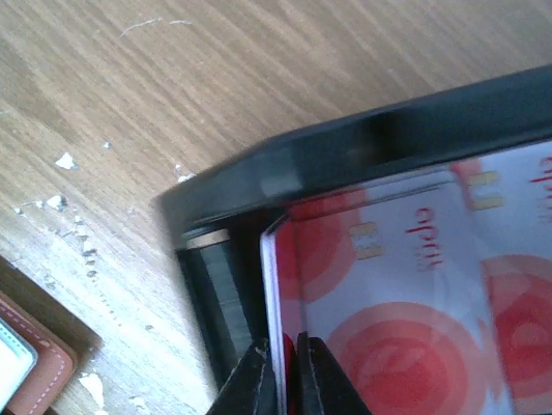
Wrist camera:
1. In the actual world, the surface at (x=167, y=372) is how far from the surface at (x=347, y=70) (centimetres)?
Close to 12.3 centimetres.
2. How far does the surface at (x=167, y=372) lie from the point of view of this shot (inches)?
5.8 inches from the camera.
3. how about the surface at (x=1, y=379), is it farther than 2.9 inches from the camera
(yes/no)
Yes.
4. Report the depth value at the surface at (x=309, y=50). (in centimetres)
It's roughly 13.3 centimetres from the lens.
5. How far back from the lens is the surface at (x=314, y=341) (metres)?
I'd say 0.087 metres.
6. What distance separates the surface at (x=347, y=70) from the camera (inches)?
5.2 inches, roughly.
